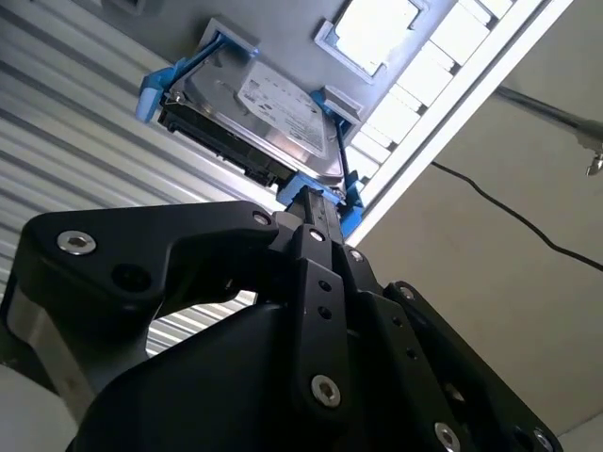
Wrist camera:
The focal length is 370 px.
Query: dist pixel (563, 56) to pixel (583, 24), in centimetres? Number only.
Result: 8.2
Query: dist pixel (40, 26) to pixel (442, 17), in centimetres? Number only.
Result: 30.8
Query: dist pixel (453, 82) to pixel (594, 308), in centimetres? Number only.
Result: 175.4
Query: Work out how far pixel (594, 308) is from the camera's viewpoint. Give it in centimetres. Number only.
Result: 156.6
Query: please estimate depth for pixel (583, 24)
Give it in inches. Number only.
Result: 38.6
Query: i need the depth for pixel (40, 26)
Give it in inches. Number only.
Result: 11.3
